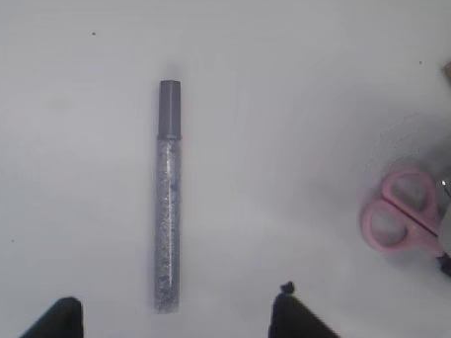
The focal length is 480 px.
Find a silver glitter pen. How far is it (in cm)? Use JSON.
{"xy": [168, 195], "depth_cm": 26.5}
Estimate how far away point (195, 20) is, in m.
0.274
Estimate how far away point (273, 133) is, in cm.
28.0
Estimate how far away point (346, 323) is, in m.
0.289
